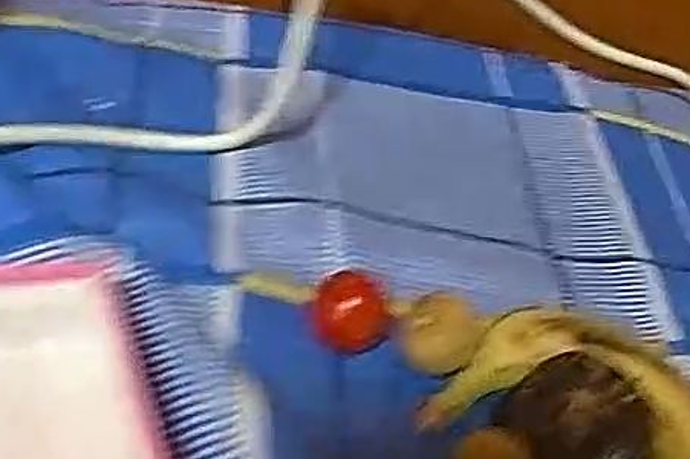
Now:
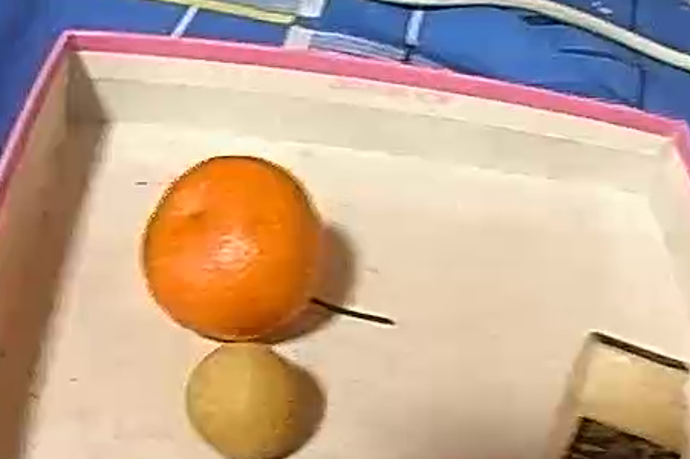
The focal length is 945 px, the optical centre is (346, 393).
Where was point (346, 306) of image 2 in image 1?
out of view
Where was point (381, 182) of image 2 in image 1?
out of view
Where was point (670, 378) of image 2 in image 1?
out of view
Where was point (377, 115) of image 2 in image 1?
out of view
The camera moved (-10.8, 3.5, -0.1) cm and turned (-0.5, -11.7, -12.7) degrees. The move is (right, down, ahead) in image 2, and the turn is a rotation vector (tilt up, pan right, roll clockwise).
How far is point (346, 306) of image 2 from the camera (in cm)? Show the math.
In image 1: out of view, so can't triangulate
Depth ≈ 23.2 cm
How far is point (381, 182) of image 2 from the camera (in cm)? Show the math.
In image 1: out of view, so can't triangulate
Depth ≈ 26.4 cm
